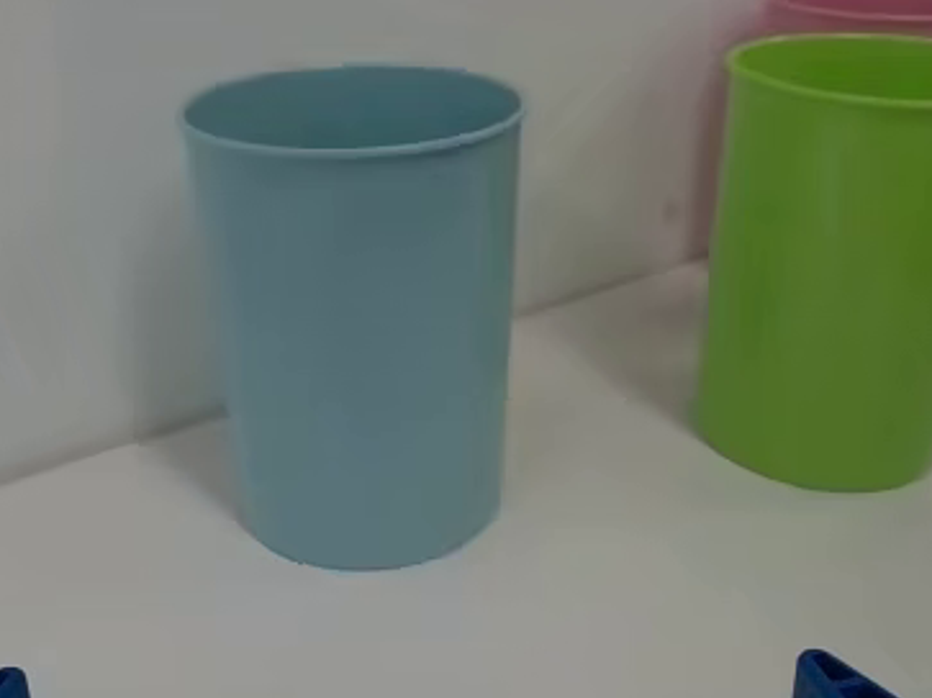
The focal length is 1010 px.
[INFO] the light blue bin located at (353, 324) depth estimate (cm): 44
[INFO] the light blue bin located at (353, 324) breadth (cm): 14
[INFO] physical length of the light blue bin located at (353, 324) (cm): 27
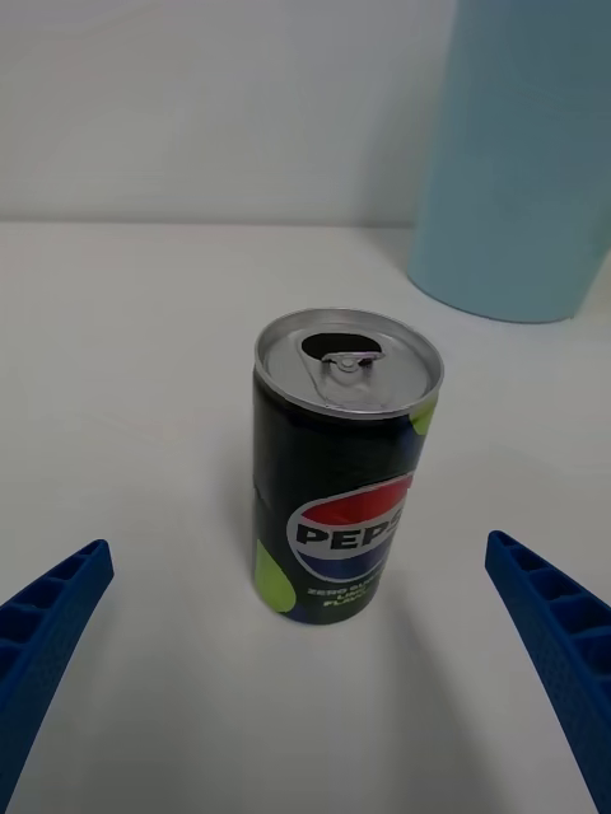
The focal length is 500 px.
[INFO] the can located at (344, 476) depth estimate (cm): 13
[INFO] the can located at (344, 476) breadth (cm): 5
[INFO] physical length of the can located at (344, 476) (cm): 10
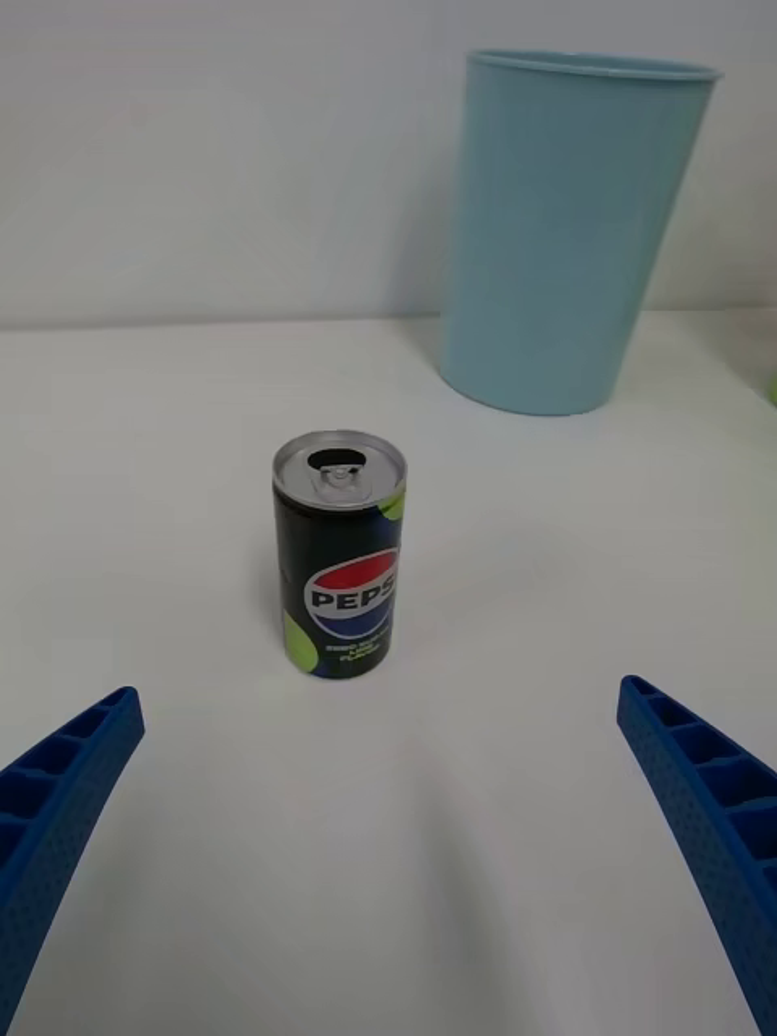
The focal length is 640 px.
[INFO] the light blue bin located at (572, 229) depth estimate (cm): 40
